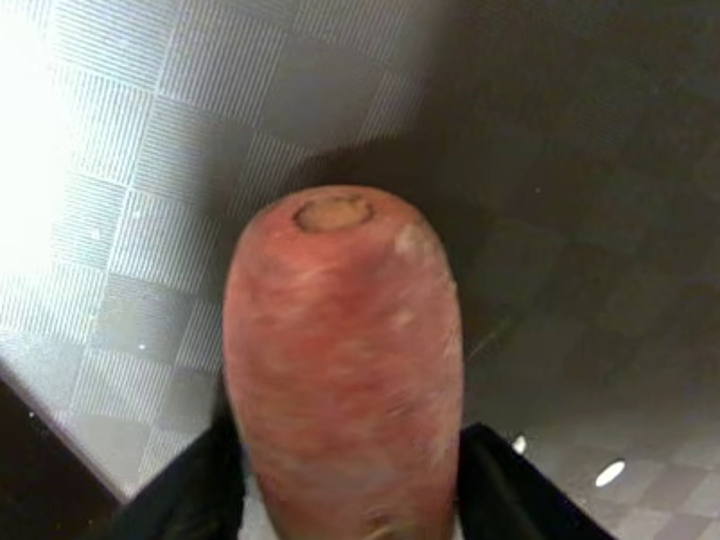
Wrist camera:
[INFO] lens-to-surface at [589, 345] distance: 10.0 cm.
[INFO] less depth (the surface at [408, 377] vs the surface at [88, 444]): The surface at [408, 377].
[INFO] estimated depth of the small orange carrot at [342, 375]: 6.6 cm.
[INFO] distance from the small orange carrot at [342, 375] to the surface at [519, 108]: 4.2 cm.
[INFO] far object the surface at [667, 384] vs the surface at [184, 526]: The surface at [667, 384].
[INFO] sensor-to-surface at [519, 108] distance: 7.7 cm.
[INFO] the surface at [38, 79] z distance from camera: 6.3 cm.
